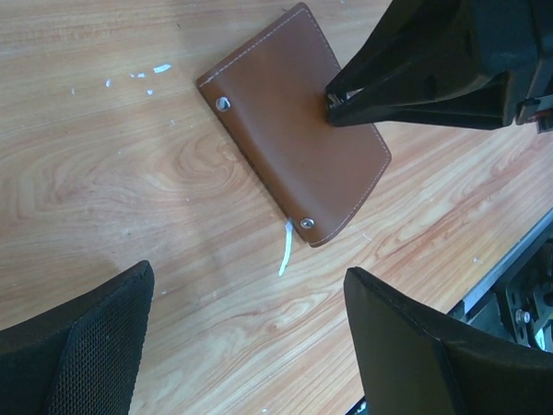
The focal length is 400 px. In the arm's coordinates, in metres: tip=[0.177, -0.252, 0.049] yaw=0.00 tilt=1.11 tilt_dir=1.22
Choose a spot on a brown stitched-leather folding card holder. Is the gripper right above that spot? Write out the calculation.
Brown stitched-leather folding card holder: at (318, 161)
Spot straight below the gripper: (197, 274)
Gap right in the image ≈ 0.058 m
Gap up in the image ≈ 0.059 m
Image right, in the arm's axes = (cos(yaw), sin(yaw)) = (cos(0.00), sin(0.00)) = (1.000, 0.000)
Image up, in the arm's axes = (-sin(yaw), cos(yaw)) = (0.000, 1.000)
Move = gap right · image right + gap up · image up = 0.058 · (1.000, 0.000) + 0.059 · (0.000, 1.000) = (0.058, 0.059) m
Goal = tip + move = (0.177, -0.252) + (0.058, 0.059) = (0.235, -0.193) m
Distance to move = √(0.058² + 0.059²) = 0.083 m
Lined up (within 0.02 m)? 0.083 ≥ 0.02, so no
